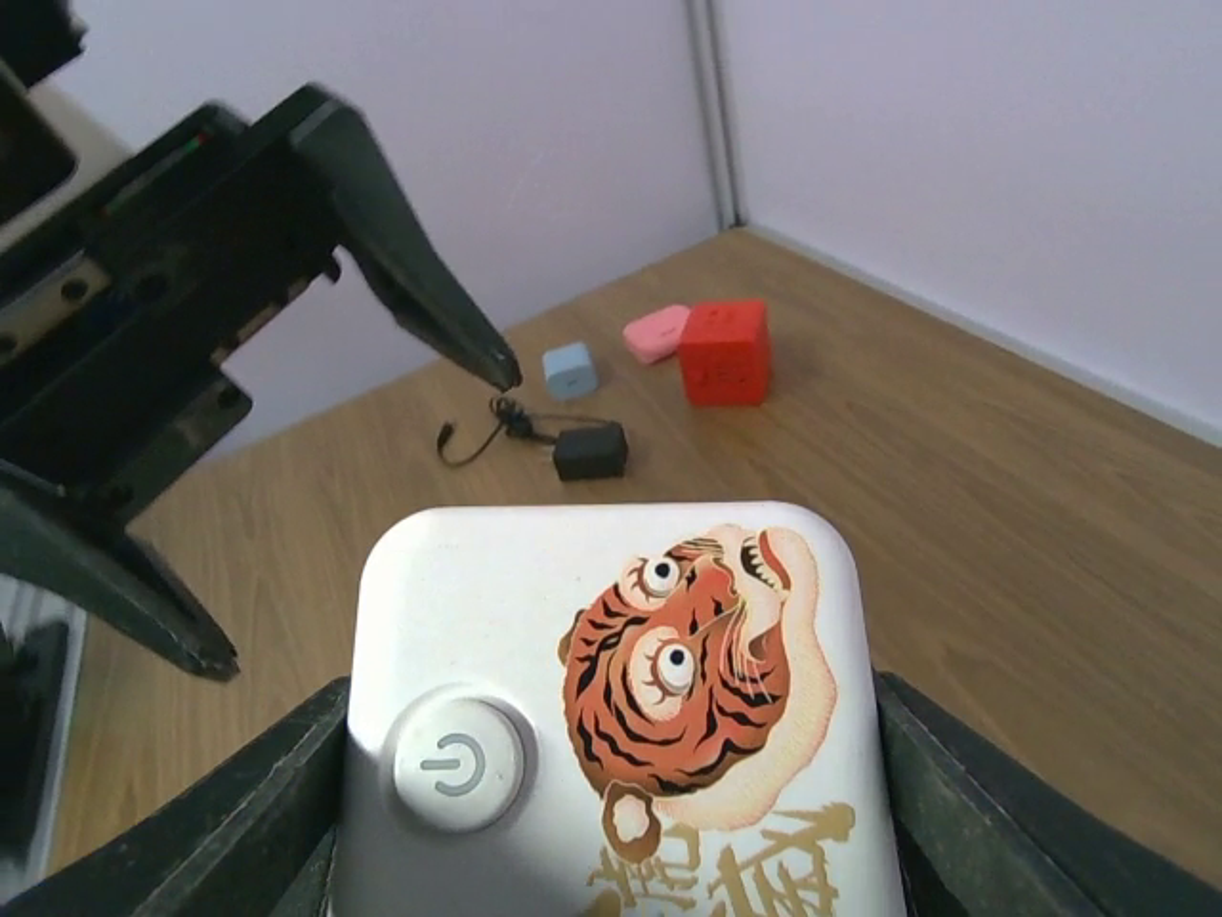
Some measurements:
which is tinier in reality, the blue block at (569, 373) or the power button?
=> The power button
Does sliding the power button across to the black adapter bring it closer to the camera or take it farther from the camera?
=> Farther
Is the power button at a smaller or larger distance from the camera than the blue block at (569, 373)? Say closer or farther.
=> Closer
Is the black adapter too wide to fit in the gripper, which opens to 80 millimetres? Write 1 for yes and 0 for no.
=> 0
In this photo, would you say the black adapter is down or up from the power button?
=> Up
